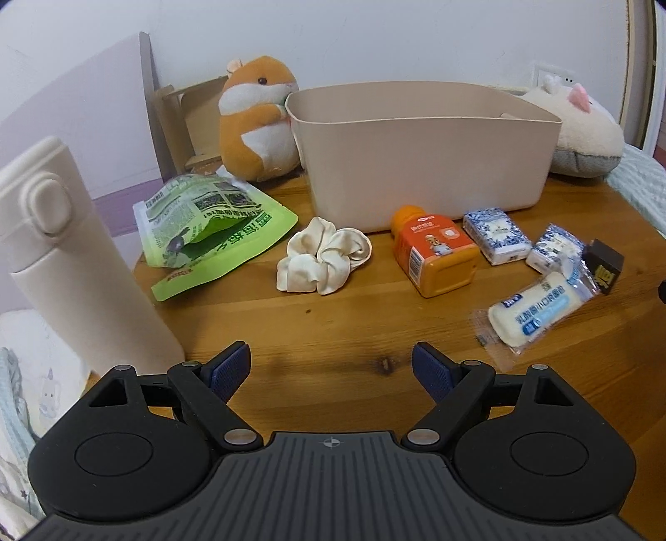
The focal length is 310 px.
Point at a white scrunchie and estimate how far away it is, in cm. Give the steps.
Location: (320, 256)
Opposite edges: (287, 292), (350, 228)
Apparent size = √((350 - 287)² + (292 - 228)²) = 90 px
True size ≈ 7.0 cm
Depth = focal length × true size / apparent size = 310 × 7.0 / 90 = 24.1 cm
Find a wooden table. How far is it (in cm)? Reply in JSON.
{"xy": [333, 325], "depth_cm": 22.5}
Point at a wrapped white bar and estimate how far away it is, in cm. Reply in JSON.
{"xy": [541, 308], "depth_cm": 18.8}
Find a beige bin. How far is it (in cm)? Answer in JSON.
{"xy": [425, 153], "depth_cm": 23.3}
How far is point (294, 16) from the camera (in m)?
0.402
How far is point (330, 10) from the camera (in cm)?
40.0
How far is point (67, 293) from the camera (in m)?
0.109
